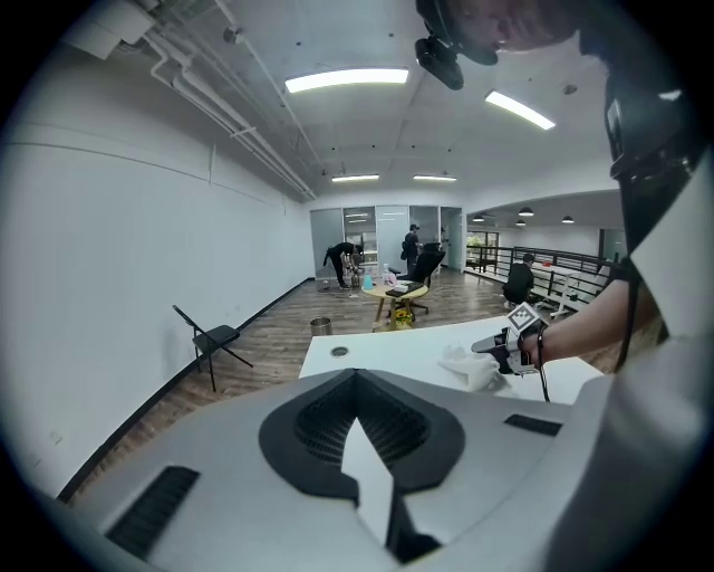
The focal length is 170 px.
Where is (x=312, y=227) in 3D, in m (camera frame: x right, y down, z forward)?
(-1.427, -1.977, 5.470)

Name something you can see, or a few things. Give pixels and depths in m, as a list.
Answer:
- dish (470, 365): 0.356 m

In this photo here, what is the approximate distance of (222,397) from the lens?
1075 millimetres

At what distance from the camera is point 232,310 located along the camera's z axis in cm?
211.8

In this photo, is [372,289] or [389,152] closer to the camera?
[372,289]

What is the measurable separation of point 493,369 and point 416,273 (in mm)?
1961

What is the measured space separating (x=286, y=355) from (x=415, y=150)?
5.60 metres

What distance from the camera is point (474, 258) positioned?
5.07 metres

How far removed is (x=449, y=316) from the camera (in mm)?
2401

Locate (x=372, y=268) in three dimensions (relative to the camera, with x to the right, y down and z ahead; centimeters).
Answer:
(58.1, -57.8, 572.0)

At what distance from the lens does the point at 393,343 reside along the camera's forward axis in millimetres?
578

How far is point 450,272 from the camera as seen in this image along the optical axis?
575.1 cm

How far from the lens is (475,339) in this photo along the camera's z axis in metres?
0.54

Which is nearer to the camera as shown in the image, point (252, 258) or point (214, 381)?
point (214, 381)

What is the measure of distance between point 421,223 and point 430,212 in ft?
1.65

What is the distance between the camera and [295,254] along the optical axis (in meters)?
4.65

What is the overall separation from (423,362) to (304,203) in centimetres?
596.6

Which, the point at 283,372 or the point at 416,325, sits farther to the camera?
the point at 416,325
